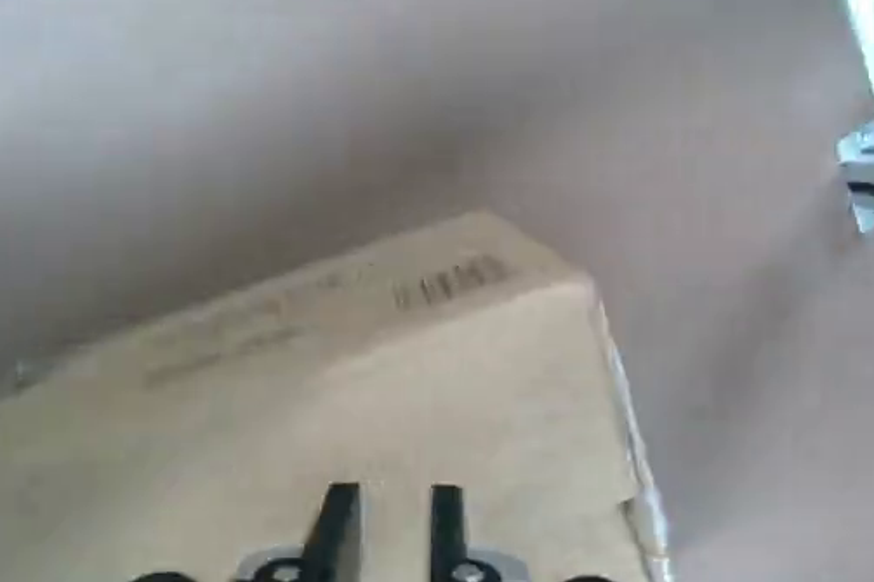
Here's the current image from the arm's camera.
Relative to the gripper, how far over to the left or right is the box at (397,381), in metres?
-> left 0.009 m
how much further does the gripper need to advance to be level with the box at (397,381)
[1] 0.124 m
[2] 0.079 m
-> 1
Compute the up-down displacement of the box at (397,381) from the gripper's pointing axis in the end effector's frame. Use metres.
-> up 0.003 m
